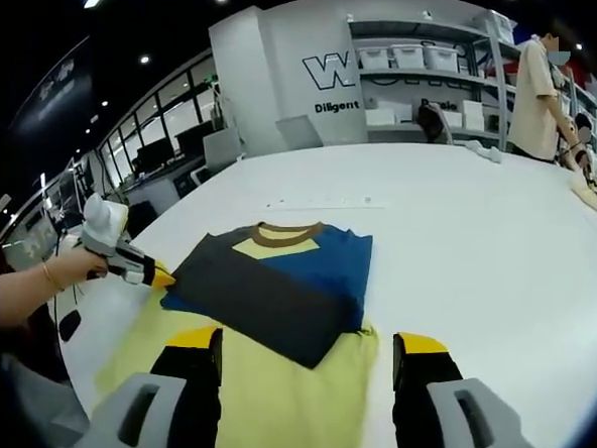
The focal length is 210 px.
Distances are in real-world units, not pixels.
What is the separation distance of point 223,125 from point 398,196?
2433 millimetres

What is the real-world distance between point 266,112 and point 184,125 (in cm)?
211.8

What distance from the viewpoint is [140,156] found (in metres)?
2.123

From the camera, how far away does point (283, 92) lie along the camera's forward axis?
7.454 feet

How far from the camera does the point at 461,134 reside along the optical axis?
1508mm

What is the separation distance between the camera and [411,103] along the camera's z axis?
75.74 inches

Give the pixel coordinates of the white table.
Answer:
(492,246)

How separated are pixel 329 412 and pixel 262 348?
98 millimetres

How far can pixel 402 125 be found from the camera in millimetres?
1615

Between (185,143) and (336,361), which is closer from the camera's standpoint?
(336,361)

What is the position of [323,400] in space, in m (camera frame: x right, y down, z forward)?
(0.021, 0.152, 0.137)

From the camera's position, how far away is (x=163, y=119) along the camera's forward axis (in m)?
3.271

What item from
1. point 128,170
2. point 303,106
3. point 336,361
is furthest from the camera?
point 128,170

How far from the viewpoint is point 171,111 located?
10.358 feet

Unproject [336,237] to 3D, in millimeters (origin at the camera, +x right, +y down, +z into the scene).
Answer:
(60, 21, 333)

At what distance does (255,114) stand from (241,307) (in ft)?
8.170

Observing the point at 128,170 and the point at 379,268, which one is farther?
the point at 128,170

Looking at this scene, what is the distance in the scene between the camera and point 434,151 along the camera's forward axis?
0.672m
